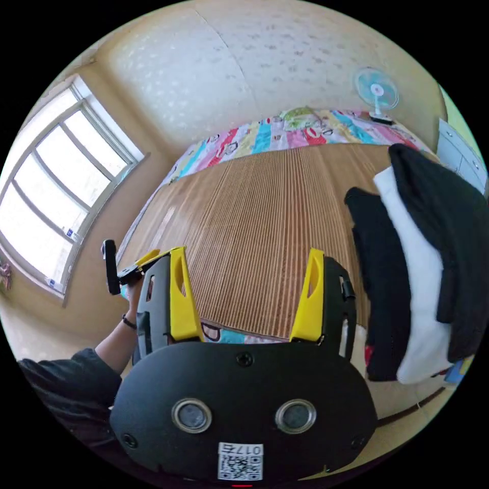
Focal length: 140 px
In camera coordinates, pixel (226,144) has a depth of 1.2 meters.
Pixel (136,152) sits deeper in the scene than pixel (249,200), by 0.9 meters.
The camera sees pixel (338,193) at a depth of 0.5 meters.
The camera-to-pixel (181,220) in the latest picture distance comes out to 0.8 meters.
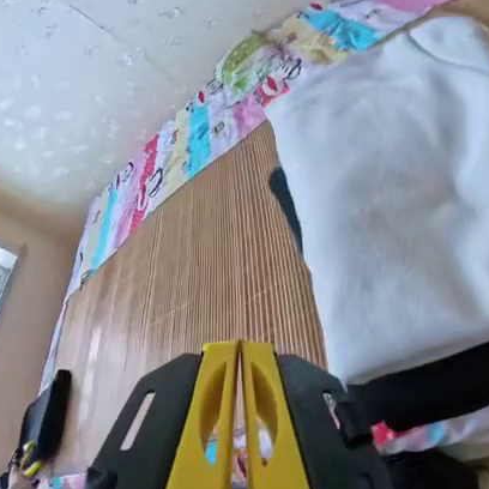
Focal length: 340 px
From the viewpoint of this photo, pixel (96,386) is 1.1 meters away.
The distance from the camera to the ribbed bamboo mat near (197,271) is 1.0 meters.
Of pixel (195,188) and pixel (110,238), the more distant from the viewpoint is pixel (110,238).
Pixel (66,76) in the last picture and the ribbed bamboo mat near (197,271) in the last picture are 1.8 meters apart.
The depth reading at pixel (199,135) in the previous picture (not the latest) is 1.7 meters.
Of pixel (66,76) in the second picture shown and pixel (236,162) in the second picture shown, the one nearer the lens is pixel (236,162) in the second picture shown.
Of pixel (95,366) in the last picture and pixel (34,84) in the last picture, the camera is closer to pixel (95,366) in the last picture.
